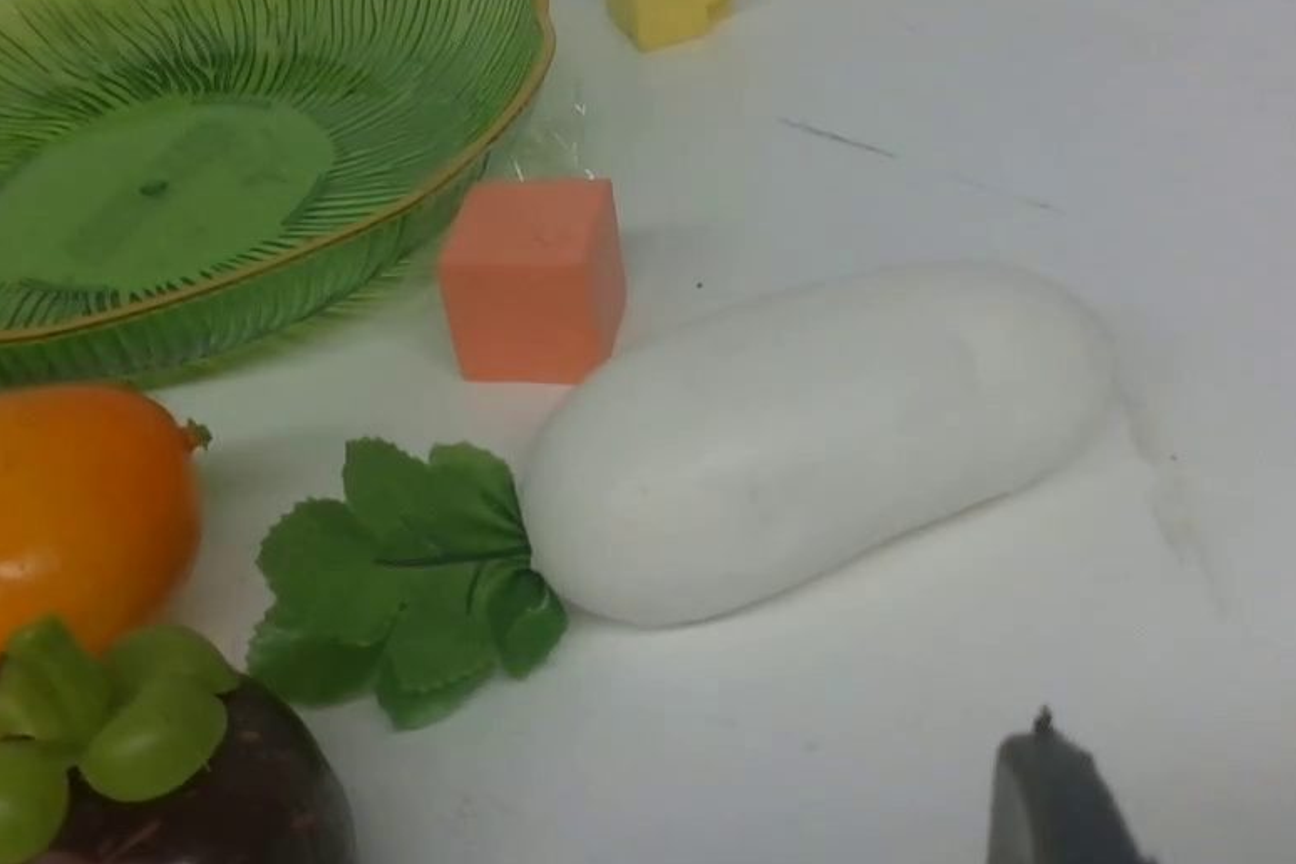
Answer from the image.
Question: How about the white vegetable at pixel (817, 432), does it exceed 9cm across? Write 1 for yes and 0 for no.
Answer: 0

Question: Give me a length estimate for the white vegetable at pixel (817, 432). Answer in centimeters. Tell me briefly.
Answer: The object referred to as the white vegetable at pixel (817, 432) is roughly 12.4cm long.

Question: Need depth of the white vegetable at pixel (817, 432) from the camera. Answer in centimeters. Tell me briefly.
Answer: Measured from the camera, the white vegetable at pixel (817, 432) is 28.9cm away.

